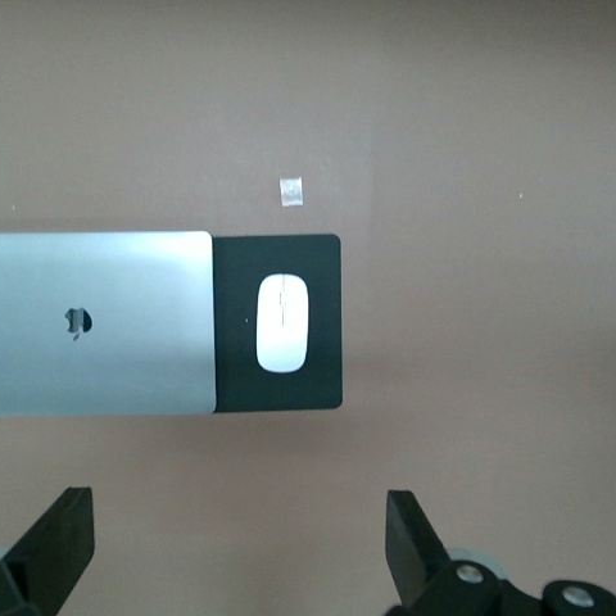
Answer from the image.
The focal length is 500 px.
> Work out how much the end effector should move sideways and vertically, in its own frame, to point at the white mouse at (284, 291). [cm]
The sideways and vertical offset from the gripper's axis to the white mouse at (284, 291) is 2.3 cm to the right and 5.1 cm up.
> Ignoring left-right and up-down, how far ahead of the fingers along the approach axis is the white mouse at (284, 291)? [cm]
It's 41.7 cm.
